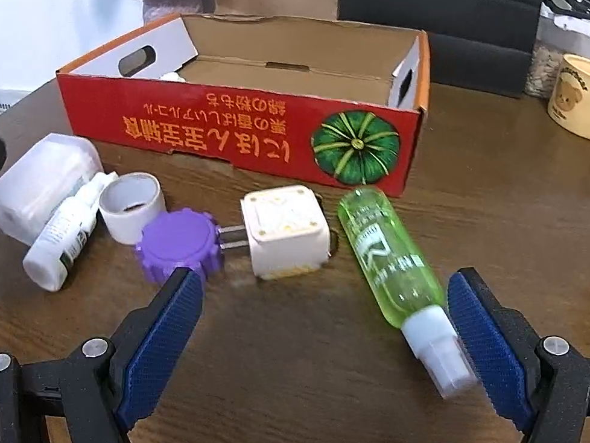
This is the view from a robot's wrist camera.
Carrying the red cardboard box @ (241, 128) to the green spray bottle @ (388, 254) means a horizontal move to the right in the frame.
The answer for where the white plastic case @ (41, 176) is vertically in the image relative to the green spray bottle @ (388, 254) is up.
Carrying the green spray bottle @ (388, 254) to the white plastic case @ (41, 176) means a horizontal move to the left in the frame.
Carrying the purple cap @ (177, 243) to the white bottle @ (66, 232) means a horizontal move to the left in the frame.
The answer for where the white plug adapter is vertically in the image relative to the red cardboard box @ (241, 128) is down.
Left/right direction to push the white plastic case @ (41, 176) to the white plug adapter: right.
